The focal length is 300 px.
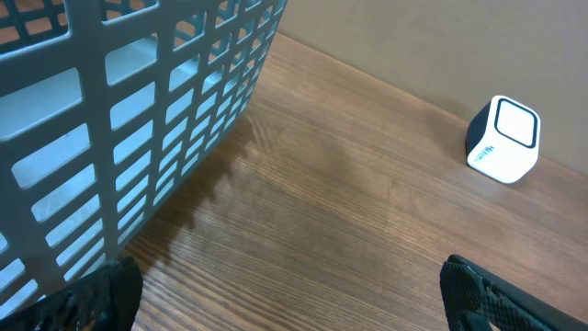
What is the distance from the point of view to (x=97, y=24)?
0.086 meters

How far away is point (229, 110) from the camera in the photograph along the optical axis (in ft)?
0.929

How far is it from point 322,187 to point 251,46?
18.8 centimetres

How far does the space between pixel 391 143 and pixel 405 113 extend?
0.114 meters

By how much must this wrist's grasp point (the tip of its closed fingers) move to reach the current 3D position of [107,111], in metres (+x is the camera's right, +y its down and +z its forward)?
(-0.069, -0.054, 0.015)

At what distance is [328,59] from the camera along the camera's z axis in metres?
0.603

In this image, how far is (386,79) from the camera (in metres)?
0.617

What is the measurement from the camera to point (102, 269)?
80 mm

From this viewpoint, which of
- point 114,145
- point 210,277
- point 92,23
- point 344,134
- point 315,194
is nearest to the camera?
point 92,23

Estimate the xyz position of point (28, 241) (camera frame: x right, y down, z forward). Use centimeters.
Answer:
(-9.9, 2.8, 10.9)

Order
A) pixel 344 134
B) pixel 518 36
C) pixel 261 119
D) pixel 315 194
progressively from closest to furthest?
pixel 315 194 < pixel 261 119 < pixel 344 134 < pixel 518 36

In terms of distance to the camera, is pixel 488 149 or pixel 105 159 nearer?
pixel 105 159

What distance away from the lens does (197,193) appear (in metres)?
0.305

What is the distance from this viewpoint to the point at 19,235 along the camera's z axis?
10.3 cm

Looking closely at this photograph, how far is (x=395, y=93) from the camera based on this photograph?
593 millimetres

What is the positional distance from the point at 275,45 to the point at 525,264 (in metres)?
0.527

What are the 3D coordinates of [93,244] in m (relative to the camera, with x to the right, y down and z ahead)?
(-0.110, 0.042, 0.161)

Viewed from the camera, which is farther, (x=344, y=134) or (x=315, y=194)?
(x=344, y=134)

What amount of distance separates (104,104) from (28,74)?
32 millimetres

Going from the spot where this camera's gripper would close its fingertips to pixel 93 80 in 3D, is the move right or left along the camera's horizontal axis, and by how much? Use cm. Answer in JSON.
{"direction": "left", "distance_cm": 6.4}

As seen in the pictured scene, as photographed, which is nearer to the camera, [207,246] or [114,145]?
[114,145]

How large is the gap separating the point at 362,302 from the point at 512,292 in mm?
234

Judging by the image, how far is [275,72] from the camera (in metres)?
0.508

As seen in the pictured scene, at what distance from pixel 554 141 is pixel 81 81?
76.9 centimetres

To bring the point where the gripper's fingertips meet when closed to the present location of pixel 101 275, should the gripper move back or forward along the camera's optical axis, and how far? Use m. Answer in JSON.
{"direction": "back", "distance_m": 0.018}

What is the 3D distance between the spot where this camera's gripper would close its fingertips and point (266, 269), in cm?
19.0

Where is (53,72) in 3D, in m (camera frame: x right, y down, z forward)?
(-0.066, -0.026, 0.080)
